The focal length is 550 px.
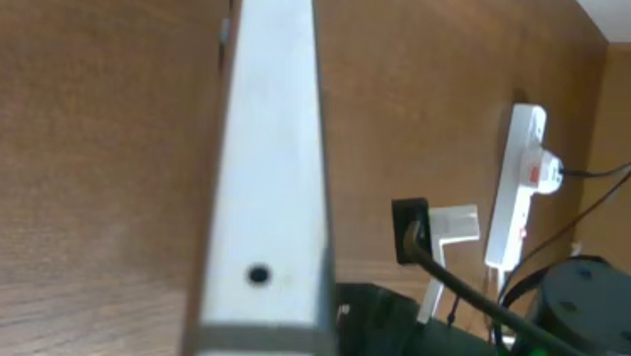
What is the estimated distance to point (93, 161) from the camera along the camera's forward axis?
272mm

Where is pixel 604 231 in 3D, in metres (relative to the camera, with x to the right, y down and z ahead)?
(0.510, 0.094, 1.003)

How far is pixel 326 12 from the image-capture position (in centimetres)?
39.1

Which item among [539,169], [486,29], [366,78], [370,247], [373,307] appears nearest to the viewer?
[373,307]

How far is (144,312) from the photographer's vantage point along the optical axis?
12.33 inches

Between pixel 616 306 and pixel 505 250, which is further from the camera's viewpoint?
pixel 505 250

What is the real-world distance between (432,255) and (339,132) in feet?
0.422

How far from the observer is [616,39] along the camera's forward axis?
99.9cm

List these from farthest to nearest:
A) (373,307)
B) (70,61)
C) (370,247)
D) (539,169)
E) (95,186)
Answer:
(539,169)
(370,247)
(373,307)
(95,186)
(70,61)

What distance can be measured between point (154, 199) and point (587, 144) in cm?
90.0

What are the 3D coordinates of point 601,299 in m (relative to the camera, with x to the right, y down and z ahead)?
(0.136, 0.058, 0.273)

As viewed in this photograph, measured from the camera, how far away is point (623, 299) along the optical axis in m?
0.274

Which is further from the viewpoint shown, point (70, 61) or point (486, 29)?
point (486, 29)

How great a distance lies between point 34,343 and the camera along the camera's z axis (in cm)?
26.5

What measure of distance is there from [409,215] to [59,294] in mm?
209

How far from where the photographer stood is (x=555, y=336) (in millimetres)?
264

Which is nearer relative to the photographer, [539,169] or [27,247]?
[27,247]

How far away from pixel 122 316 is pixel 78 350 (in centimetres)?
2.8

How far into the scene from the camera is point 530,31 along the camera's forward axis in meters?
0.701

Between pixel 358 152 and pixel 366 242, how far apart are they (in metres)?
0.082

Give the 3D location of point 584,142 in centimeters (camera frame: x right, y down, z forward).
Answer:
(46.9, -6.3, 98.3)

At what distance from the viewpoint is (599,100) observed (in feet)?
3.341

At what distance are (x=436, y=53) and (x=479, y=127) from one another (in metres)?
0.138
